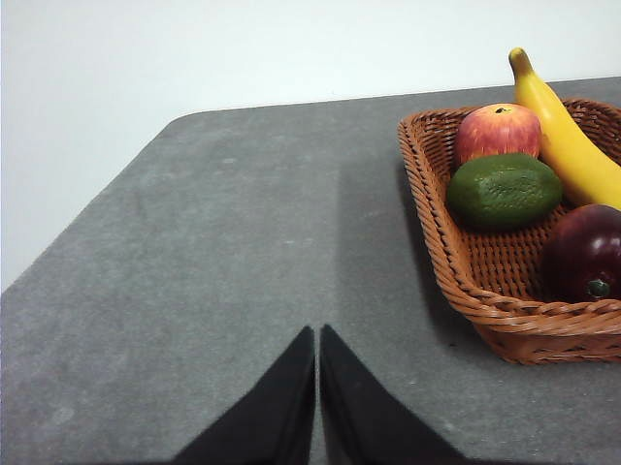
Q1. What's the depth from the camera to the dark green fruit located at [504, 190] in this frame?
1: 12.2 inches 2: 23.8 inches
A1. 1

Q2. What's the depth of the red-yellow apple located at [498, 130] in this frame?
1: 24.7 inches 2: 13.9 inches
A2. 2

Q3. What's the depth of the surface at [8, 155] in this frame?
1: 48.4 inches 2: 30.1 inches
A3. 2

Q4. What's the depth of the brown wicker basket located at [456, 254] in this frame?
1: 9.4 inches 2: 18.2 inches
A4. 1

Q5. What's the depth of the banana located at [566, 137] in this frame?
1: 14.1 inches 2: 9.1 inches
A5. 1

